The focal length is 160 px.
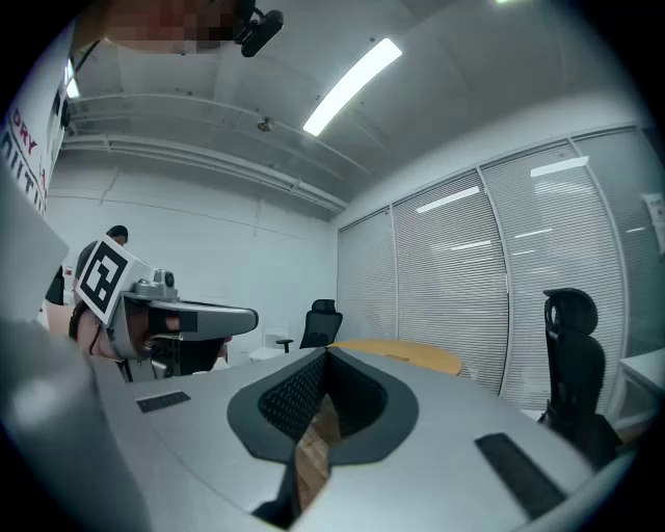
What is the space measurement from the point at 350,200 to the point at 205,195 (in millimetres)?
2065

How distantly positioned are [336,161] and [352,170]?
1.071 ft

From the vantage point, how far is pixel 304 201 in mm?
2380

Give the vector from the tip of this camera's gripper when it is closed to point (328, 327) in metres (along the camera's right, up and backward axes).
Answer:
(-0.027, -0.614, -1.560)

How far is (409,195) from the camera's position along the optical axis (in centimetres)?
150.6

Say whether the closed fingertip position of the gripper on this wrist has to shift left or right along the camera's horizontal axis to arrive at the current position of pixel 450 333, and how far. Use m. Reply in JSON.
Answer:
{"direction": "right", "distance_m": 0.980}

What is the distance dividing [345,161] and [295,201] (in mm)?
1006

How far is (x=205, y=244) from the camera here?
1.571 metres

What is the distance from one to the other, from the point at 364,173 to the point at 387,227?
104.3 cm

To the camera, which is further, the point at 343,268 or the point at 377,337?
the point at 343,268

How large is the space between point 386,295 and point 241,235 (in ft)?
6.198

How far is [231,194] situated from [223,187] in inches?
6.12

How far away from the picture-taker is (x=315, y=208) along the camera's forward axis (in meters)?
2.463

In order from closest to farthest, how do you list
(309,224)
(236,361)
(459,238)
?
(459,238)
(236,361)
(309,224)

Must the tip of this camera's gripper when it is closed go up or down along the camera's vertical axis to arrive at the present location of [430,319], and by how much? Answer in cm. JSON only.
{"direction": "down", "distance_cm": 40.7}

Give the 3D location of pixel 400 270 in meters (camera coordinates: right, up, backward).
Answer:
(0.708, -0.034, -1.545)

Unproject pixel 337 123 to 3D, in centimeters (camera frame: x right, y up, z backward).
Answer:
(6.7, 184.7, -159.1)

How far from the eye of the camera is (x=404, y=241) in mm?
1541

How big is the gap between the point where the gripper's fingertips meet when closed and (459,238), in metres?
1.491

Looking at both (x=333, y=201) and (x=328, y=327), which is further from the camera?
(x=333, y=201)

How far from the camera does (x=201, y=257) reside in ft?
5.026

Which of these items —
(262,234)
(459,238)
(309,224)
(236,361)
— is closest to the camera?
(459,238)

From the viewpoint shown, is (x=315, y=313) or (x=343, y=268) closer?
(x=315, y=313)

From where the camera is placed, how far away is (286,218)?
2.172m

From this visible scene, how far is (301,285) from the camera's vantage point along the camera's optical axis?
213.4 centimetres

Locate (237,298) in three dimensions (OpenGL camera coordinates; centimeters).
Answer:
(-112.6, -37.4, -169.3)

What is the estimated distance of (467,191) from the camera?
3.407ft
